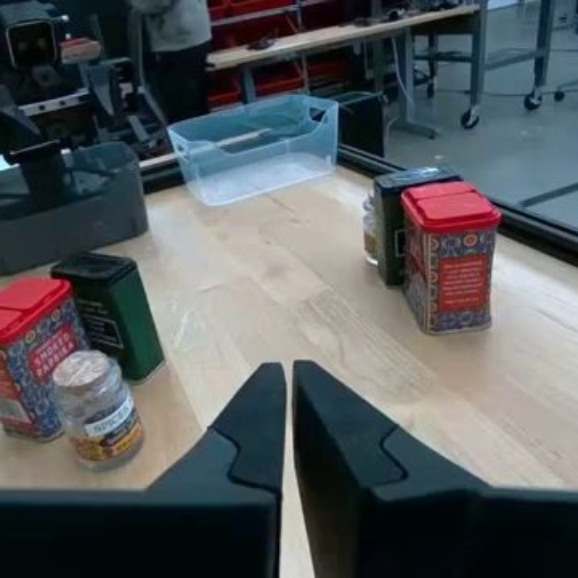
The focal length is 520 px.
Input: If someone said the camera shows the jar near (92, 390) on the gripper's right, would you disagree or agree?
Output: Disagree.
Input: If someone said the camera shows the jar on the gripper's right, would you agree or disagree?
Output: Disagree.
